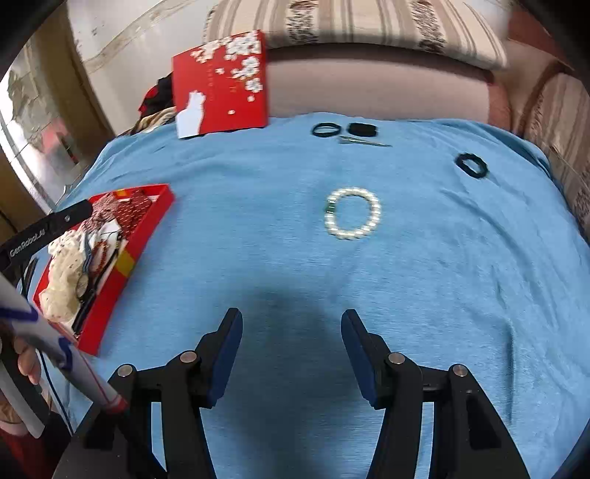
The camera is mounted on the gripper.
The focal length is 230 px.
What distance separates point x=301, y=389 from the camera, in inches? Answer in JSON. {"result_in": 5.6}
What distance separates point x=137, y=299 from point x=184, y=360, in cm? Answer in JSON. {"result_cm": 19.1}
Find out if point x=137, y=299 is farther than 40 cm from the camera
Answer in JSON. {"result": false}
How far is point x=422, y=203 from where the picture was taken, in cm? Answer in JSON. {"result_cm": 22.8}
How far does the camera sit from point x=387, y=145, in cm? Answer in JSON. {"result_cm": 30.9}
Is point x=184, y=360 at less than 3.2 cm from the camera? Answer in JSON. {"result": false}
